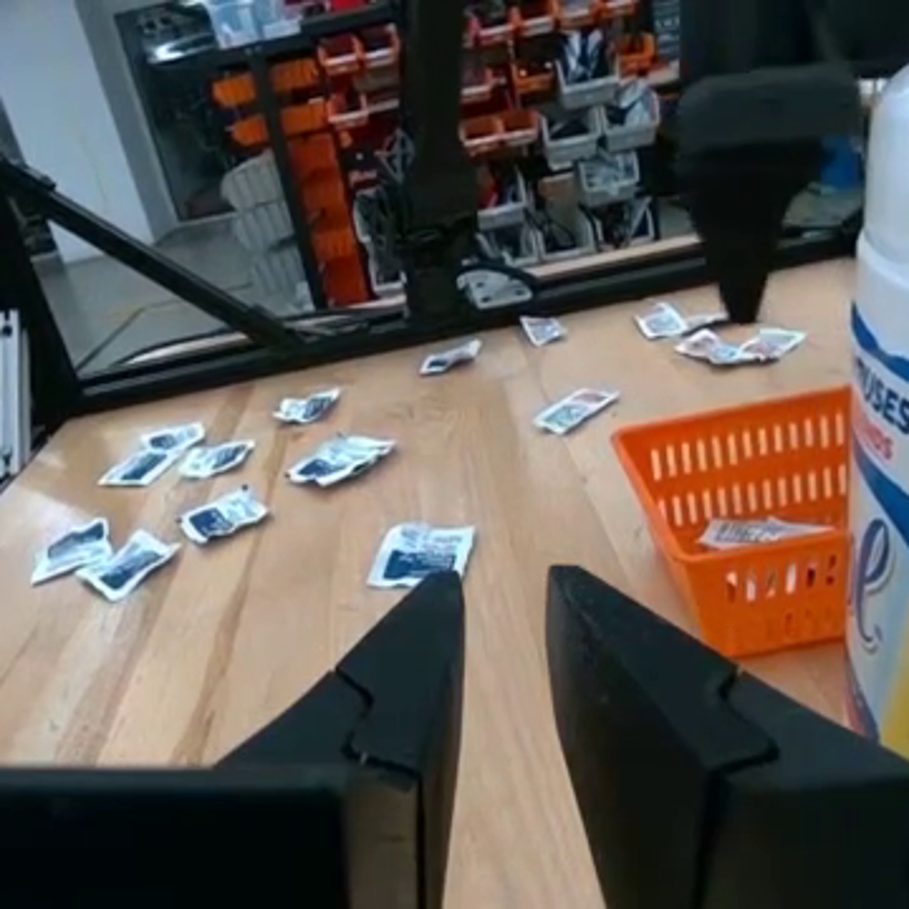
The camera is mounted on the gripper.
Centering the tool tip on the orange basket @ x=746, y=463 calls for a sideways translation of 14 cm to the right.
The forward offset of the orange basket @ x=746, y=463 from the gripper's fingertips along the gripper's pointing direction is 25 cm.
The picture puts the white packet @ x=425, y=551 at a depth of 42 cm.
